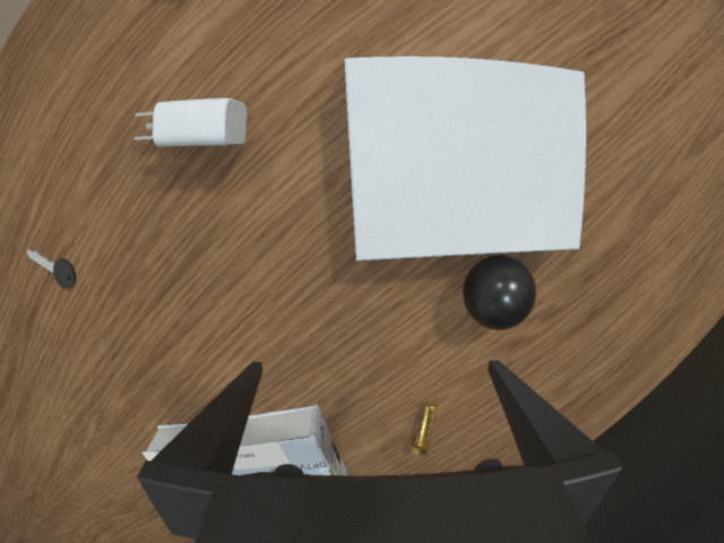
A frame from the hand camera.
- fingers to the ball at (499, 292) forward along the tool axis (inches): 2.6
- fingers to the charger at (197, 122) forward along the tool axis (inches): 2.6
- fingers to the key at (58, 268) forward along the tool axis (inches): 3.8
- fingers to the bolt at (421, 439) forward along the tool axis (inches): 3.6
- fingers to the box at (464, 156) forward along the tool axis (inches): 3.0
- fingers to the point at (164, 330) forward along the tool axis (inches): 4.0
